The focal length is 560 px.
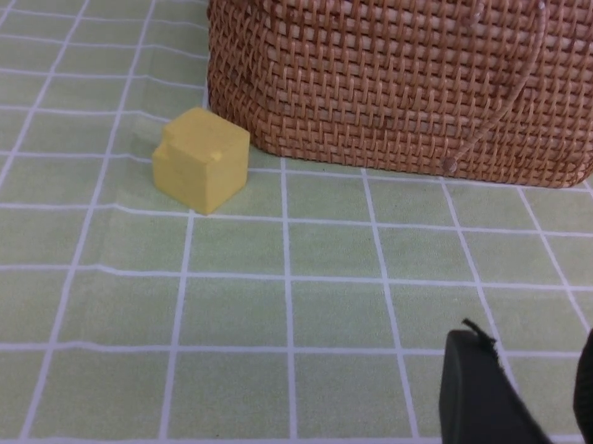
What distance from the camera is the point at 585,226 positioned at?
319 millimetres

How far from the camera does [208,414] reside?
8.33 inches

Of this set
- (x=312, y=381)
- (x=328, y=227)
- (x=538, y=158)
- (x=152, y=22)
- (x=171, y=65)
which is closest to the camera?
(x=312, y=381)

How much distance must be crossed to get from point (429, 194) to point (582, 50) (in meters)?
0.106

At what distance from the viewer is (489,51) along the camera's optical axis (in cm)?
27.5

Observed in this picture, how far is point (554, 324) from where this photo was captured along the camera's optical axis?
0.869 feet

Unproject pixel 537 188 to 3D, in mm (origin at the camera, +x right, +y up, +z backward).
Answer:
(148, 21, -339)

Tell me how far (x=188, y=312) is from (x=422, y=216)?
13.9 centimetres

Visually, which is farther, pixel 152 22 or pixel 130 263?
pixel 152 22

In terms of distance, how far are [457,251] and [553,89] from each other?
9.9 centimetres

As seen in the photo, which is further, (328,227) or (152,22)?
(152,22)

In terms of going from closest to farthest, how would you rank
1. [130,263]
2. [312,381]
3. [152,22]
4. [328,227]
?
[312,381], [130,263], [328,227], [152,22]

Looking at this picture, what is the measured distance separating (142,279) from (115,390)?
0.054 meters

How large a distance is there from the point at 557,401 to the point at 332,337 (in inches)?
3.92

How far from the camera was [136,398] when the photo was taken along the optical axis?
0.699 ft

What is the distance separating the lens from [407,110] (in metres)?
0.300

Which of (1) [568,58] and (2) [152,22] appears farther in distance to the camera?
(2) [152,22]

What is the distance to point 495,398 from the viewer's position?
84 millimetres

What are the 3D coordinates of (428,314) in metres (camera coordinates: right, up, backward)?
(0.062, -0.044, -0.259)

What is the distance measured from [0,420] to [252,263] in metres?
0.118

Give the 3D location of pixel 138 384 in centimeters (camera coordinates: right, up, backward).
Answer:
(-6.1, -6.3, -21.7)

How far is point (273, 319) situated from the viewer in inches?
9.69

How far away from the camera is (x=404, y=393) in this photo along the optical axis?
22.9 cm
